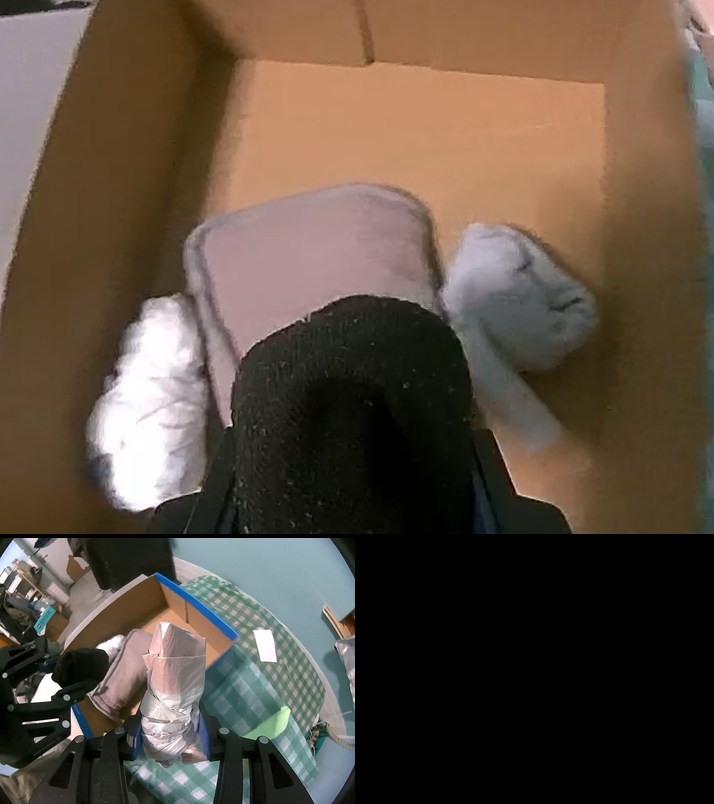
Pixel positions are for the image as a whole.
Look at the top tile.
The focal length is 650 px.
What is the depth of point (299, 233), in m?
0.278
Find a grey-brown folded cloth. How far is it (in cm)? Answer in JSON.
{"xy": [316, 242], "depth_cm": 27.3}
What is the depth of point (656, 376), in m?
0.201
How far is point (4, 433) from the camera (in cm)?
19.5
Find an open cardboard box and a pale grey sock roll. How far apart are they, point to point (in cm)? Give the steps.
Open cardboard box: at (105, 158), depth ~ 25.1 cm
Pale grey sock roll: at (523, 296), depth ~ 24.1 cm
Difference in the image plane ~ 17.6 cm
Depth difference = 25.1 - 24.1 = 1.0 cm
Distance = sqrt(difference in the image plane**2 + depth difference**2) = sqrt(17.6**2 + 1.0**2) = 17.6 cm
